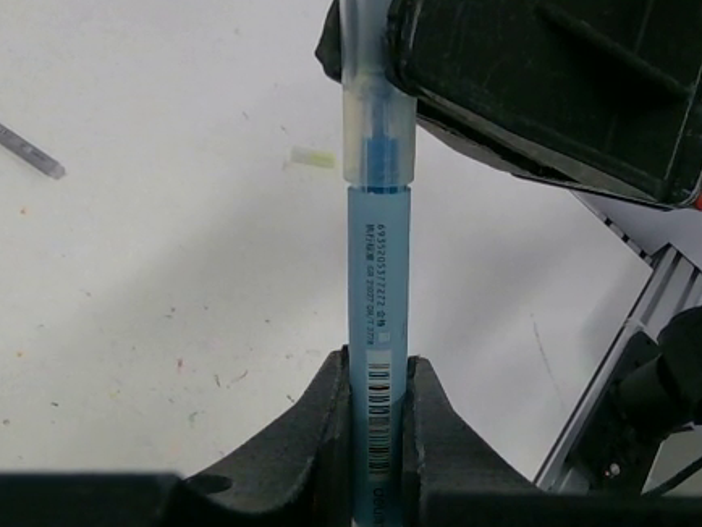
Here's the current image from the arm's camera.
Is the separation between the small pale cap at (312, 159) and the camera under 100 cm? yes
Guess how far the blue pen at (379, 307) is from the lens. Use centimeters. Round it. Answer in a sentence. The depth is 11 cm.
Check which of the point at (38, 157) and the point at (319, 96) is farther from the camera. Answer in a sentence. The point at (319, 96) is farther.
